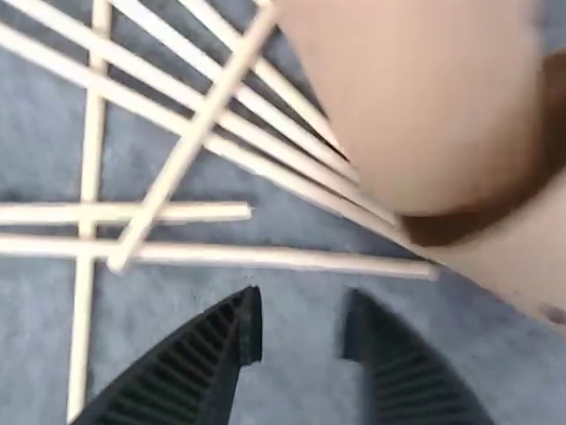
Operator: whats closer to the camera the spot at pixel (226, 314) or the spot at pixel (111, 64)
Answer in a sentence.
Robot: Out of the spot at pixel (226, 314) and the spot at pixel (111, 64), closest to the camera is the spot at pixel (226, 314).
Operator: please estimate depth for the spot at pixel (80, 249)
Measure in centimetres. Answer in a sentence.
Robot: The range from the camera to the spot at pixel (80, 249) is 17.0 centimetres.
Operator: What's the camera depth reading for the spot at pixel (100, 138)? Measure in centimetres. Tell me briefly.
Robot: The spot at pixel (100, 138) sits 16.7 centimetres from the camera.
Operator: distance camera the spot at pixel (196, 264)
Measure in centimetres. Answer in a sentence.
Robot: From the viewpoint of this photo, the spot at pixel (196, 264) is 18.0 centimetres away.
Operator: Checking: how far is the spot at pixel (61, 265) from the spot at pixel (111, 64)? Measure in centimetres. Answer in a sentence.
Robot: The spot at pixel (111, 64) lies at a distance from the spot at pixel (61, 265) of about 7.2 centimetres.
